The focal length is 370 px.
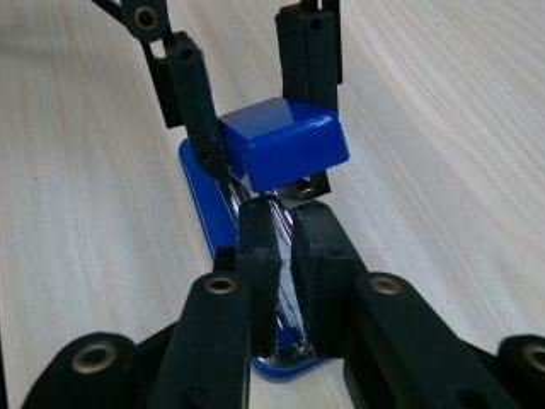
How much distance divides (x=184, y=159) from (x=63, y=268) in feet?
0.275

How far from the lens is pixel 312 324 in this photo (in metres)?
0.077

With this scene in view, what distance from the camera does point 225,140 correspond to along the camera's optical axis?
100 mm

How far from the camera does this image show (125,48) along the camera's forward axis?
24.6cm

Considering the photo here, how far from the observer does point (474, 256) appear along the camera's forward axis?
0.640ft

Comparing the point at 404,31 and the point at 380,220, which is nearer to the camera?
the point at 380,220

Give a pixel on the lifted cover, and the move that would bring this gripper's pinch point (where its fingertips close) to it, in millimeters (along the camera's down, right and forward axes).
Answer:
(285, 144), offset (-18, 1, -44)

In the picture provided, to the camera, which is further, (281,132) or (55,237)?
(55,237)

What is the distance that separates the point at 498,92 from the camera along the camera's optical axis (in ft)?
0.792

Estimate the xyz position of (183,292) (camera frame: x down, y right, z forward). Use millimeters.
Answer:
(43, -44, 180)

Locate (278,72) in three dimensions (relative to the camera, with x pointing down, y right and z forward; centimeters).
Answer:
(-8.6, 0.4, 24.2)

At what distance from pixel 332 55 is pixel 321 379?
136 millimetres

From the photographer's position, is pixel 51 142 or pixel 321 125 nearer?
pixel 321 125

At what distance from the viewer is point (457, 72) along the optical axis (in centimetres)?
24.7

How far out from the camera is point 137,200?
19.9 cm

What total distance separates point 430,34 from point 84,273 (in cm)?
26.6

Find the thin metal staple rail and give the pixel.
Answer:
(283, 299)

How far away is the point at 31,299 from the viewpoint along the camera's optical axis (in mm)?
175

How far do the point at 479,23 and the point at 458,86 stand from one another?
0.063 m
